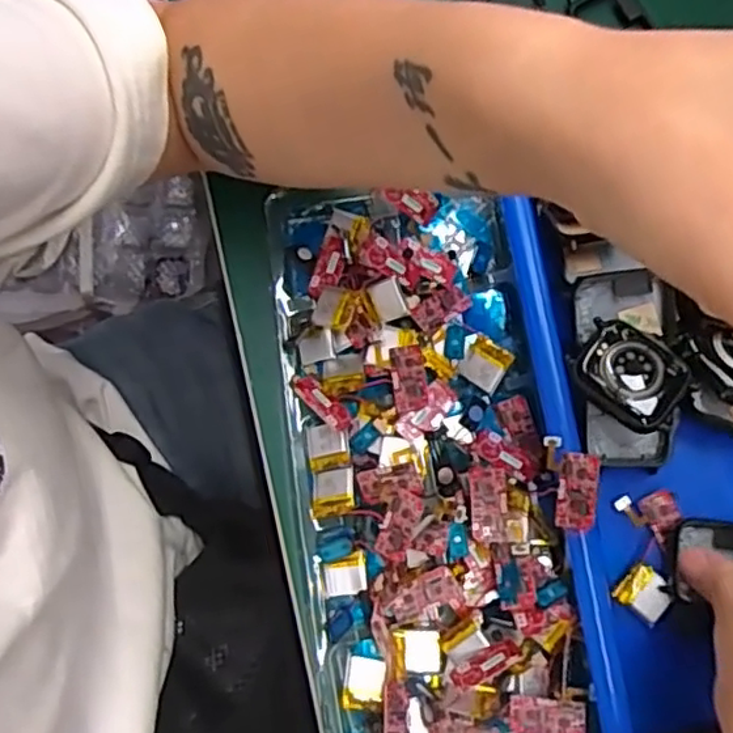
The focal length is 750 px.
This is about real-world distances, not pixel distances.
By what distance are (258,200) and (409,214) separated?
0.232 ft

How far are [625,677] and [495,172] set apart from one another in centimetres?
22.1

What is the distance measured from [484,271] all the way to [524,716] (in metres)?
0.19

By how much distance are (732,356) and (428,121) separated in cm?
18.6

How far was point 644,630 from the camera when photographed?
1.004ft

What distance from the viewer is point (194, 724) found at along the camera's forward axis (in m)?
0.42

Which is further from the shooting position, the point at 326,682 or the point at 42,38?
the point at 326,682

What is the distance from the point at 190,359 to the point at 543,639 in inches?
12.62

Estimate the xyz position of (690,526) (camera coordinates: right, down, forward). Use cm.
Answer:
(13.3, 6.6, 30.7)

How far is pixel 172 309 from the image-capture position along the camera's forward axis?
0.56 metres

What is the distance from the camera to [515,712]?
0.987 ft

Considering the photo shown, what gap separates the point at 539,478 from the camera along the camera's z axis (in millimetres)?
320

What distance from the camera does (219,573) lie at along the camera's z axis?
1.480 ft

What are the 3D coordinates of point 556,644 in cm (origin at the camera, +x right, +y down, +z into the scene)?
(7.7, 11.2, 30.1)

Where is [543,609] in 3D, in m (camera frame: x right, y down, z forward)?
(0.071, 0.097, 0.300)

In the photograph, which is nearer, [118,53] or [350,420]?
[118,53]

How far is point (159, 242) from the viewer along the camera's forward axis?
898 mm

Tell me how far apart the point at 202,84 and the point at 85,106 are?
4.2cm

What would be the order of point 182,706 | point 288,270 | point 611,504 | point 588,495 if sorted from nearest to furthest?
point 588,495
point 611,504
point 288,270
point 182,706

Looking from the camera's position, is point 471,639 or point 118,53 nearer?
point 118,53

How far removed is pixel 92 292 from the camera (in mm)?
902

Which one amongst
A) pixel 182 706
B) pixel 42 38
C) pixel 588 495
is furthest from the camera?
pixel 182 706

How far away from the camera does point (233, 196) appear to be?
35.7 cm
